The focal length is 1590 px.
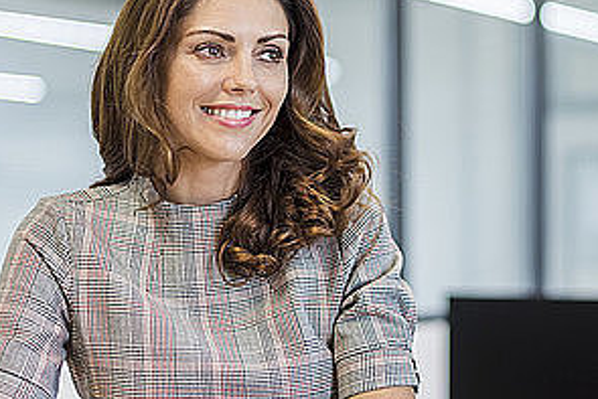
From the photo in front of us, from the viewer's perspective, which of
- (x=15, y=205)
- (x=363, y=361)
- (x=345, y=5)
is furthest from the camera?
(x=345, y=5)

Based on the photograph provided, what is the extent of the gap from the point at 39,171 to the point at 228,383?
182 centimetres

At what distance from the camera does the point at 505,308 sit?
12.6ft

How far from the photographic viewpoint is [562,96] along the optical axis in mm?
5893

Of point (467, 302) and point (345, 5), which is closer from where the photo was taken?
point (467, 302)

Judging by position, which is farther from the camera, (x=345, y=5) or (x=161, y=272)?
(x=345, y=5)

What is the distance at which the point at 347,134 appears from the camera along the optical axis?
2.06 m

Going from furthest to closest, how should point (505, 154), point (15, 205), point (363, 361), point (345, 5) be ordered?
1. point (505, 154)
2. point (345, 5)
3. point (15, 205)
4. point (363, 361)

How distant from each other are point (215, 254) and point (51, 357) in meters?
0.23

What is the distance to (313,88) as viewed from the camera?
2049mm

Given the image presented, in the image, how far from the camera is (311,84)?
2047 mm

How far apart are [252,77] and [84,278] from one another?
31 centimetres

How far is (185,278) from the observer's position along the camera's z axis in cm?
193

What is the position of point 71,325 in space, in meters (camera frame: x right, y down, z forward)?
(-0.27, 0.15, 1.92)

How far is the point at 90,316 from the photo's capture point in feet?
6.23

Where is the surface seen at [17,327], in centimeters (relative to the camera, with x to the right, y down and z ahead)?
(-32, 15, 186)

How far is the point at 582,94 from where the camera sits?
6035mm

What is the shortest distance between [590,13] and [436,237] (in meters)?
1.49

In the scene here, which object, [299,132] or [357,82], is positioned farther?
[357,82]

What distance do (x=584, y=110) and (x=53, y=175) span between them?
2941 millimetres

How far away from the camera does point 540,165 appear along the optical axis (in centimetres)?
570

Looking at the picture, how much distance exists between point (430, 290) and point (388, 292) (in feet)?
10.2

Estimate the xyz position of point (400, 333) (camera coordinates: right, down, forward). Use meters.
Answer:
(0.12, 0.16, 1.91)
